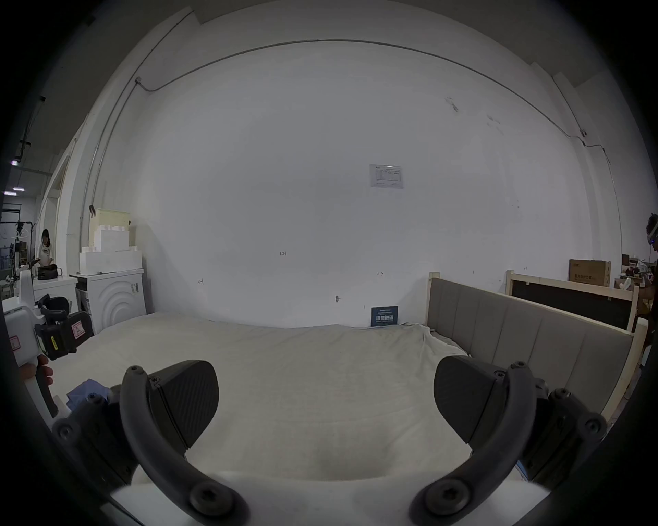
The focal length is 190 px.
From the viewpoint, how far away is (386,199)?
1.173 meters

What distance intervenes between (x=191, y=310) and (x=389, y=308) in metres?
1.456

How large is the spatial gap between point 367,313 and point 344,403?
747 mm

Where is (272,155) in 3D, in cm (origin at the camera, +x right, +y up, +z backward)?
(-38.5, 73.7, -116.6)

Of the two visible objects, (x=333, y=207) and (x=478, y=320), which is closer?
(x=478, y=320)

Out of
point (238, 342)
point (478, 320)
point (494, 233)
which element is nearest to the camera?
point (478, 320)

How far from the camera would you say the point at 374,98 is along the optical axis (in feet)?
3.689

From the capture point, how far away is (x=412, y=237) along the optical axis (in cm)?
118.1

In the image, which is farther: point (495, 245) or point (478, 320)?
point (495, 245)

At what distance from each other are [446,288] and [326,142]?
1.171 metres

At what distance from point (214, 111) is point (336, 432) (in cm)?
216.6

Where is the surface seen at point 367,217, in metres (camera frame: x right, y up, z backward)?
(0.239, 0.287, -1.181)

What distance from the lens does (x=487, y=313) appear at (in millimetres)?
560

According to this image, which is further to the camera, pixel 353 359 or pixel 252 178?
pixel 252 178

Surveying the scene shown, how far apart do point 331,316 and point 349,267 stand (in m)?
0.330

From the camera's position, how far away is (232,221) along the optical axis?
1.196 m

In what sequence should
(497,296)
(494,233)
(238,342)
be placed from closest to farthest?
1. (497,296)
2. (238,342)
3. (494,233)

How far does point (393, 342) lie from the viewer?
897mm

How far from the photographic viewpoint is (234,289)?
1.214 m

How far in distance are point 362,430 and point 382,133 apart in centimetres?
158.1

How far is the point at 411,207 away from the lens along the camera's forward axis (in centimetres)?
117.2

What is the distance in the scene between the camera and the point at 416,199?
1168mm

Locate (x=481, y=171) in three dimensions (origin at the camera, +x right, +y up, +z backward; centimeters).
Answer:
(122.2, 74.4, -113.4)
